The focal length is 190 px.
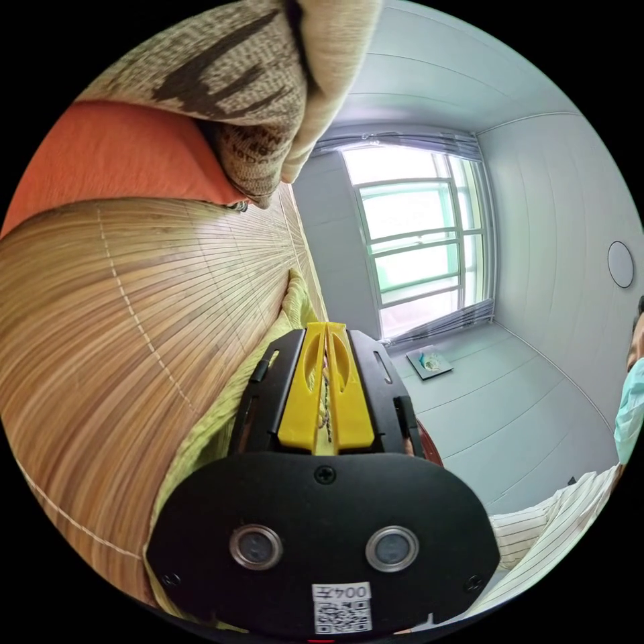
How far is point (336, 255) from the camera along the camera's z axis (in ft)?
7.431

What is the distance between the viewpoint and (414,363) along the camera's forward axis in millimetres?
2534

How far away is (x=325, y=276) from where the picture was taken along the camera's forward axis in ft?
7.693

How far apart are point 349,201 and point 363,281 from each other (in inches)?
40.64

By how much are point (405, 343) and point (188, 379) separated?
301.0 cm

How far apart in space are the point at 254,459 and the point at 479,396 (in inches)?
102.86

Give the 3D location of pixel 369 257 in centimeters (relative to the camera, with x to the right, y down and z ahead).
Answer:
(60.3, -91.9, 233.2)

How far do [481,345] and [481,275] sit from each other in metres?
1.226

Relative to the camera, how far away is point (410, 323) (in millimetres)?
2821

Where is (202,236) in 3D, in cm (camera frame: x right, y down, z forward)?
(-10.5, -8.0, 13.4)

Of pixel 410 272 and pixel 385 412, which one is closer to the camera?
pixel 385 412

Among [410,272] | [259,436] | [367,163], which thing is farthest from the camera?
[410,272]

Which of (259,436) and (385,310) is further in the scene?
(385,310)

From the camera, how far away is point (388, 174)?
190.4cm

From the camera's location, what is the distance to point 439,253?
7.887 ft

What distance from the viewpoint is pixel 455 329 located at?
8.882 ft

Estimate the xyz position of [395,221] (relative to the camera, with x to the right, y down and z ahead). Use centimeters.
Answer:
(95.4, -140.9, 219.4)

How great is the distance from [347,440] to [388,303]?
2.762 metres

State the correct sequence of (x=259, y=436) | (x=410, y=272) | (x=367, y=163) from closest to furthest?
(x=259, y=436), (x=367, y=163), (x=410, y=272)

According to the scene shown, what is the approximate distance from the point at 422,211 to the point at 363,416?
9.780 ft

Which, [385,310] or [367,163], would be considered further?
[385,310]

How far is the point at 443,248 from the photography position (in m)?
2.372

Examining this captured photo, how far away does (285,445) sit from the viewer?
0.061m
